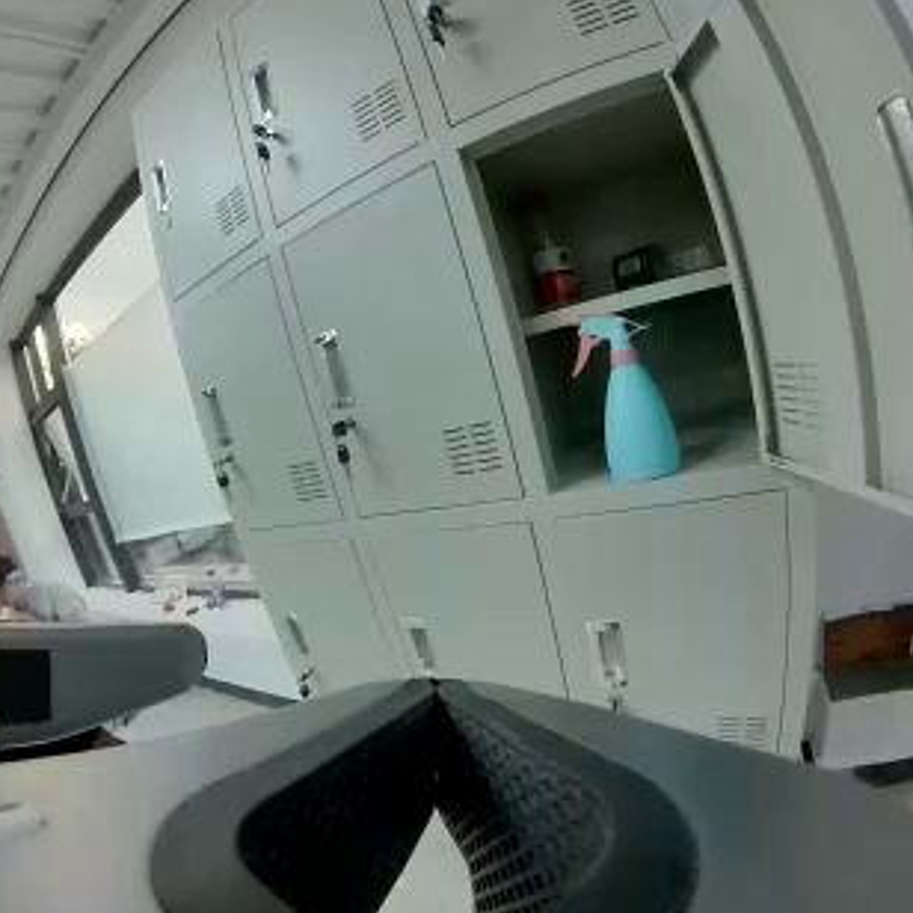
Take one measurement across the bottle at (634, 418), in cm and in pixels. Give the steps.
Real size ≈ 18.9 cm
Edges: (613, 316), (648, 481)
Apparent size = √((648 - 613)² + (481 - 316)²) = 169 px
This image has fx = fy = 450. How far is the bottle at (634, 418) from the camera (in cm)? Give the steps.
Depth = focal length × real size / apparent size = 450 × 18.9 / 169 = 50.3 cm
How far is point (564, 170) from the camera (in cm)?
60.2
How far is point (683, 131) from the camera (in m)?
0.529
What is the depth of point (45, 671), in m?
0.093
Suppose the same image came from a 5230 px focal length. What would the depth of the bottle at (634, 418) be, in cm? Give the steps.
Depth = focal length × real size / apparent size = 5230 × 18.9 / 169 = 584.9 cm
